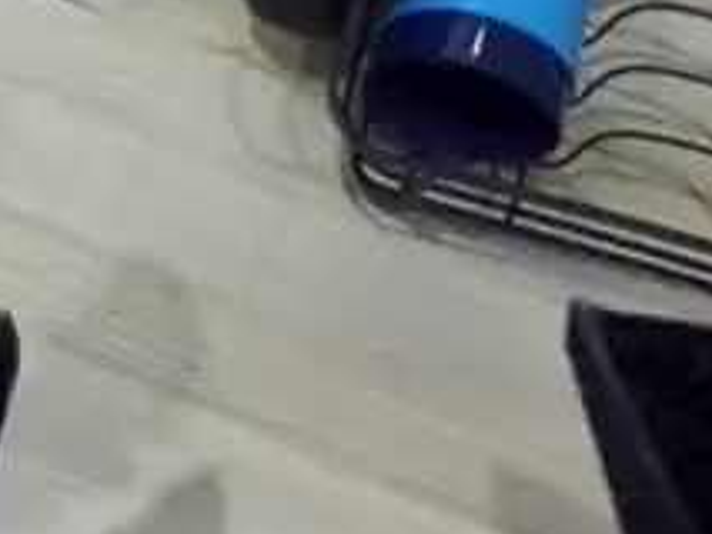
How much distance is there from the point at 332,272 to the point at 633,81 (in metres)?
0.153

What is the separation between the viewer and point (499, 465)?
1.560 ft

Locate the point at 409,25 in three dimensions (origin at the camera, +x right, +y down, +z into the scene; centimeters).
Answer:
(1.8, -8.4, 42.0)

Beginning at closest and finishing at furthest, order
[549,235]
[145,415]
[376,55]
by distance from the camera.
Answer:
[376,55], [145,415], [549,235]

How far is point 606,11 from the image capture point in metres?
0.526

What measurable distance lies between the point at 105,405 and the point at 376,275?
11.7 cm

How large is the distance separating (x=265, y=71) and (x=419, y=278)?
0.106m

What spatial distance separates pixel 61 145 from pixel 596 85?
0.727 feet

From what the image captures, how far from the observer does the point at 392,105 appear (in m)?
0.469

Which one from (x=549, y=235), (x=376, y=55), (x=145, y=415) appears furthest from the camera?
(x=549, y=235)

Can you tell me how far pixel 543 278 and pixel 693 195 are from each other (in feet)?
0.243

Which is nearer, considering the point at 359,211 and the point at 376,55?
the point at 376,55

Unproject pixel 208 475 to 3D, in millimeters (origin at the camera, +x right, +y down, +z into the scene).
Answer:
(-56, 79, 460)

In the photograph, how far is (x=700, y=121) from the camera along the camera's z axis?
0.519 m

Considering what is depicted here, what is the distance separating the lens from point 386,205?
49.3 centimetres

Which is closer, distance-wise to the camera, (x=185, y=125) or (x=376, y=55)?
(x=376, y=55)

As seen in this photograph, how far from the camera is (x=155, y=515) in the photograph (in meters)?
0.454

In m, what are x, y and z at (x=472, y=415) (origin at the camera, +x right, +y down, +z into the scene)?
(0.044, 0.057, 0.479)

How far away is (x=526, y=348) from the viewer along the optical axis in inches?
19.18

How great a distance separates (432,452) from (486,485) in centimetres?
2.4

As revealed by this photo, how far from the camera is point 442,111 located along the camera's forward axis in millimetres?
472

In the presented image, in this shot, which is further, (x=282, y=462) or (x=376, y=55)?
(x=282, y=462)

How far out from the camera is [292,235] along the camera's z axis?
486 mm
